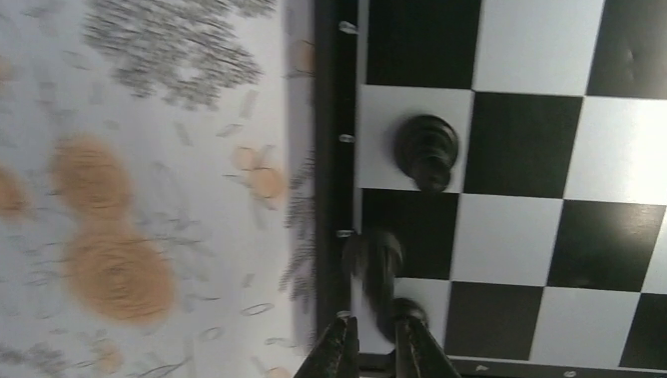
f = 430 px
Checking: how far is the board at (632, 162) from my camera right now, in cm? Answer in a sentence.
The estimated depth of the board at (632, 162) from the camera is 12.1cm.
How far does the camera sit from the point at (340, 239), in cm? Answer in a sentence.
The camera is separated from the point at (340, 239) by 14.3cm.
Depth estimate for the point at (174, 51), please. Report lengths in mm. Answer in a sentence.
From where the picture was taken, the point at (174, 51) is about 147mm away.
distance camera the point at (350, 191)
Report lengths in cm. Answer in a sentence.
Seen from the camera, the point at (350, 191) lies at a depth of 13.6cm.
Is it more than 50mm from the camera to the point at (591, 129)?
yes
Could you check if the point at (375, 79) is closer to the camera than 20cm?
yes
